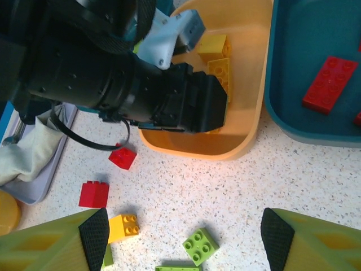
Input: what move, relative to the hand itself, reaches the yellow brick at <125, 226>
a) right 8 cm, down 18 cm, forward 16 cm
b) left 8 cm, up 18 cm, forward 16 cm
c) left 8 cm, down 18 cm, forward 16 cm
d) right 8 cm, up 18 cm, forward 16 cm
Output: c
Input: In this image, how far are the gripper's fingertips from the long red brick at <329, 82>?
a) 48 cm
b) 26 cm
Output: b
